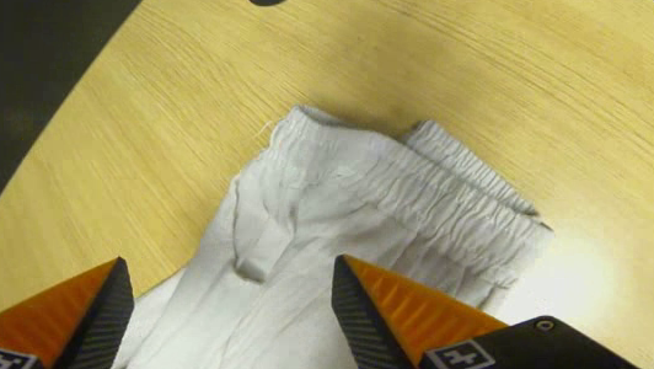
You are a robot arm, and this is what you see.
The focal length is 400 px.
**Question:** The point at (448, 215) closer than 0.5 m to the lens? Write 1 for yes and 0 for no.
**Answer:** 1

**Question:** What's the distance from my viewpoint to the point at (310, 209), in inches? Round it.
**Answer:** About 9 in

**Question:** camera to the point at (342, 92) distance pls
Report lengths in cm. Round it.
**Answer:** About 27 cm

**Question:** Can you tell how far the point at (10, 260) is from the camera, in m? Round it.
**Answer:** About 0.35 m

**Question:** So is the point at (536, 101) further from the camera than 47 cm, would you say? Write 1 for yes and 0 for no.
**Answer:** 0

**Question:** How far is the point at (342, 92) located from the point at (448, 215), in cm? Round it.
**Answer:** About 12 cm

